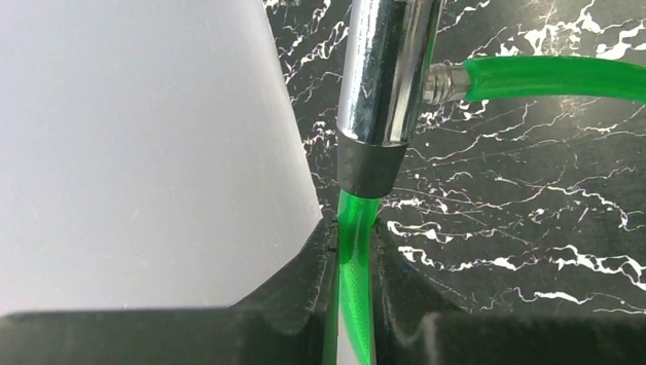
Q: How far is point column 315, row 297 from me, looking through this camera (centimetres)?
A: approximately 8.3 centimetres
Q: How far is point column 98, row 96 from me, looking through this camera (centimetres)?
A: approximately 65.5 centimetres
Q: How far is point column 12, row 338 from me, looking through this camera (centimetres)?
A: approximately 3.5 centimetres
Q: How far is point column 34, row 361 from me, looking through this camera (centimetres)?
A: approximately 3.3 centimetres
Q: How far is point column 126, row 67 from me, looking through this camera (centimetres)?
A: approximately 67.9 centimetres
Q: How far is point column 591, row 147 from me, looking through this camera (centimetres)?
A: approximately 38.6 centimetres
